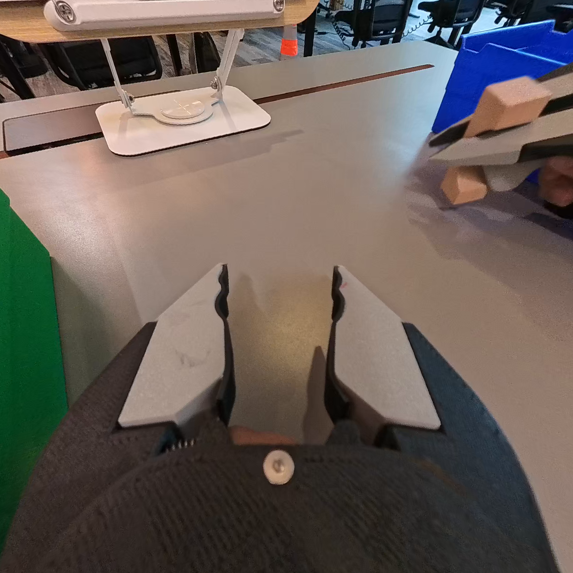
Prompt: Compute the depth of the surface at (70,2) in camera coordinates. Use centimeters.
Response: 19.6

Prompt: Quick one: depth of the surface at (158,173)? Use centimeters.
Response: 29.7

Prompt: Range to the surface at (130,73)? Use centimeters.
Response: 146.4

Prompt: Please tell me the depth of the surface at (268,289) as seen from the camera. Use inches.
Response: 8.3

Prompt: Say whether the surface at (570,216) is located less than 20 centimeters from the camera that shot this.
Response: No

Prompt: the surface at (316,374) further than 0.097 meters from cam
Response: Yes

